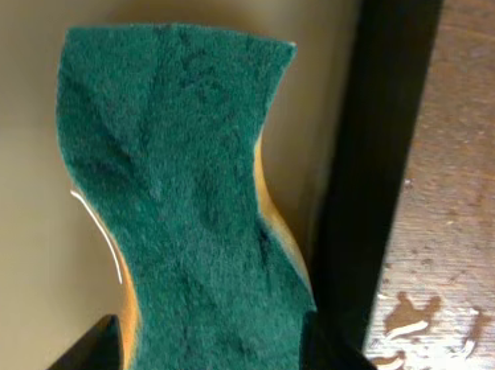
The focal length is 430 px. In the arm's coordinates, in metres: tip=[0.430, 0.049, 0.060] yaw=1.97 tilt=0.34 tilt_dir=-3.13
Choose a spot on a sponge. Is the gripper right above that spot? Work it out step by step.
Sponge: at (167, 86)
Spot straight below the gripper: (197, 282)
Offset right in the image: about -0.009 m
Offset up in the image: about 0.057 m
Image right, in the arm's axes = (cos(yaw), sin(yaw)) = (cos(1.97), sin(1.97)) = (-0.389, 0.921)
Image up, in the arm's axes = (-sin(yaw), cos(yaw)) = (-0.921, -0.389)
Move = offset right * image right + offset up * image up = -0.009 * (-0.389, 0.921) + 0.057 * (-0.921, -0.389) = (-0.049, -0.030) m
Goal = tip + move = (0.430, 0.049) + (-0.049, -0.030) = (0.381, 0.019) m
Length of the move = sqrt((-0.049)^2 + (-0.030)^2) = 0.057 m
Lined up (within 0.02 m)? 0.057 >= 0.02, so no
